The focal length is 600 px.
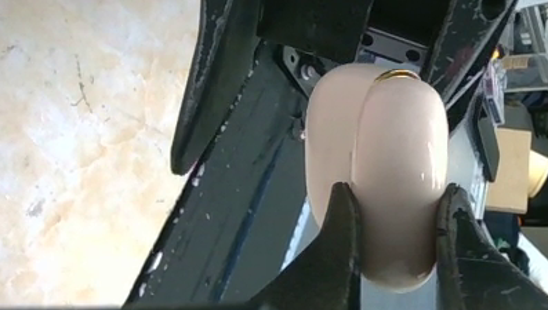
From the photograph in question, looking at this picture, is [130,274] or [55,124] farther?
[130,274]

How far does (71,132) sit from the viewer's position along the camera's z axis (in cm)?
34.6

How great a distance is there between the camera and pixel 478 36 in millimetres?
177

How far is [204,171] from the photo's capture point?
42.5cm

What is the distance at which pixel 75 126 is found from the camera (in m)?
0.348

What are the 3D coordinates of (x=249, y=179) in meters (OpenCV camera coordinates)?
(-0.016, 0.018, 0.463)

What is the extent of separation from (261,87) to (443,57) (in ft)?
1.005

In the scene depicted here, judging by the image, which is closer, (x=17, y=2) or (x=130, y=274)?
(x=17, y=2)

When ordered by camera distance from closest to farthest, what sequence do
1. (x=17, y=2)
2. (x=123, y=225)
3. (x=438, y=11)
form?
1. (x=438, y=11)
2. (x=17, y=2)
3. (x=123, y=225)

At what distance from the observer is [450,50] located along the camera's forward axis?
17.9cm

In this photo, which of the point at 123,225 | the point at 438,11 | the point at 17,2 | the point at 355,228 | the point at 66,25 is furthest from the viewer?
the point at 123,225

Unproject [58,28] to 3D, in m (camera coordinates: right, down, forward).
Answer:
(-0.109, -0.067, 0.340)

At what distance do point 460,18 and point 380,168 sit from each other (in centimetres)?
7.5

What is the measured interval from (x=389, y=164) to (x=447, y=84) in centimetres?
6.3

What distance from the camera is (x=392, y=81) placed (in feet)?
0.443

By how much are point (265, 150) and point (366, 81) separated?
333 mm

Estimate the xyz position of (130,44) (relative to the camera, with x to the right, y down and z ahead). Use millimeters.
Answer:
(-82, -66, 378)

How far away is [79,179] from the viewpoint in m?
0.350

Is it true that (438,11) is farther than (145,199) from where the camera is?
No

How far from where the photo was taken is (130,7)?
1.240ft

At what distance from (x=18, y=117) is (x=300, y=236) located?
255 millimetres

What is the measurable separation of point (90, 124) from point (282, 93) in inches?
7.09

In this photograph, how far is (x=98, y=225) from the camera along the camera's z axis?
0.359 m
